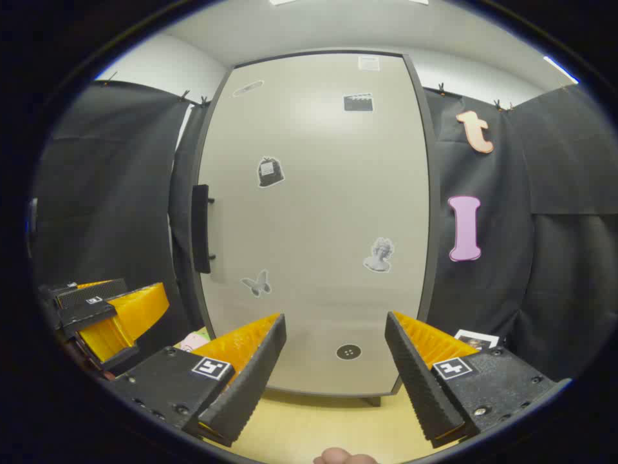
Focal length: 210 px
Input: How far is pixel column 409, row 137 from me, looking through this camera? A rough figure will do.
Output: 10 inches.
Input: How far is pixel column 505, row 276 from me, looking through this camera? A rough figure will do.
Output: 23 inches.
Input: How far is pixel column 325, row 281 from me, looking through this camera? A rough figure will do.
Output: 11 inches.
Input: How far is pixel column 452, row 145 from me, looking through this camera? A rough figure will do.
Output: 24 inches.
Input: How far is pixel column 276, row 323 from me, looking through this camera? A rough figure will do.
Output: 5 inches.
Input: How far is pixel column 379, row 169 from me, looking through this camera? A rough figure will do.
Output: 10 inches.
